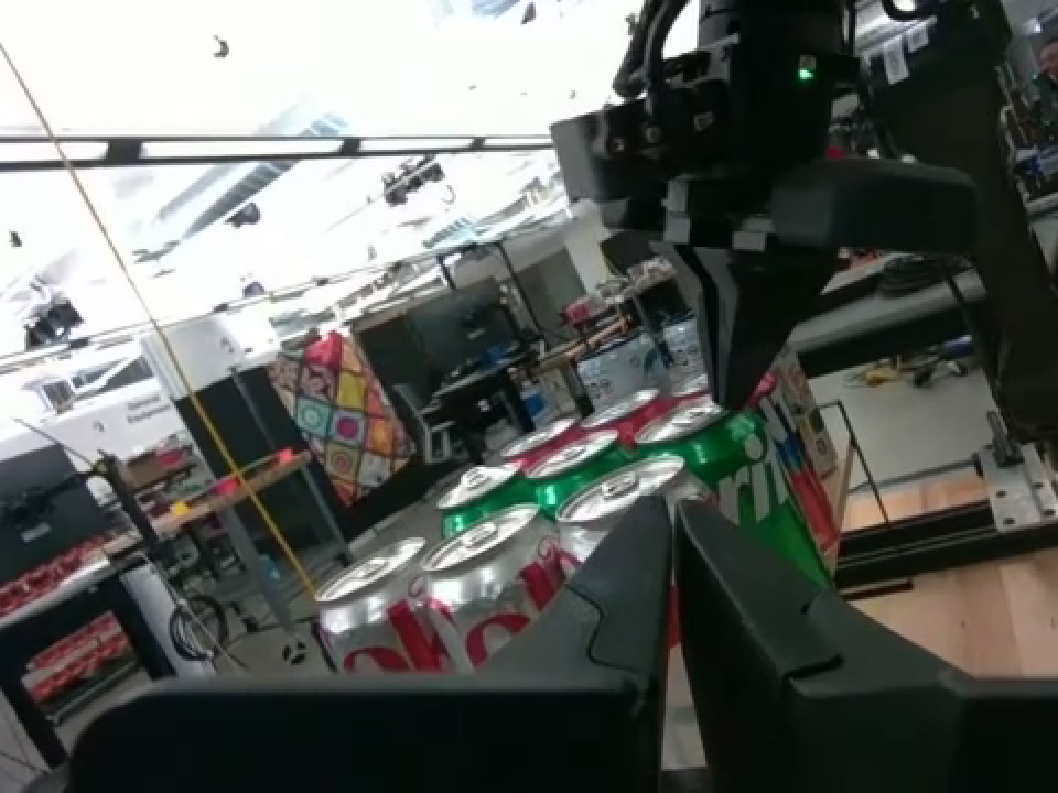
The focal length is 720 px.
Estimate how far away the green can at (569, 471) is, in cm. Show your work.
True span ≈ 5.3 cm
Endpoints: (534, 497), (618, 436)
Span in pixels = √((618 − 534)² + (497 − 436)²) = 104 px
Depth = focal length × true span ÷ span in pixels = 720 × 5.3 ÷ 104 = 36.7 cm
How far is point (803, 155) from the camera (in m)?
0.274
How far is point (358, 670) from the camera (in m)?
0.306
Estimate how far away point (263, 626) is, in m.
4.054
